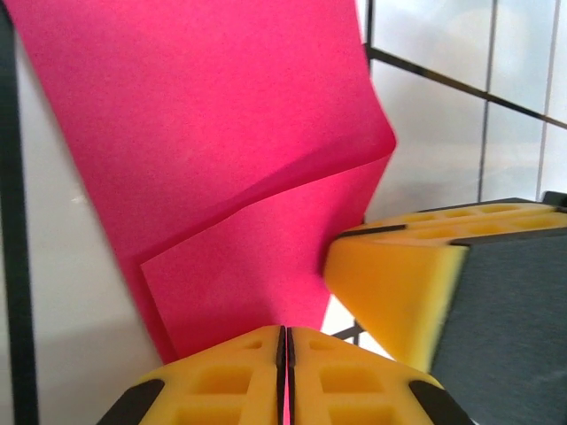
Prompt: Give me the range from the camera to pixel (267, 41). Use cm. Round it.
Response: 9 cm

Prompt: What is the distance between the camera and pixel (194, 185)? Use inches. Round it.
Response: 3 in

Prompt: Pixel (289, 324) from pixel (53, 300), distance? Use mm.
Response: 62 mm

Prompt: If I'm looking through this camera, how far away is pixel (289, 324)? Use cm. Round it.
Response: 11 cm

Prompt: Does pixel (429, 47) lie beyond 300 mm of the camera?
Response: no

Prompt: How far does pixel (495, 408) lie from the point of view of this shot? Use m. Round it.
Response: 0.08 m

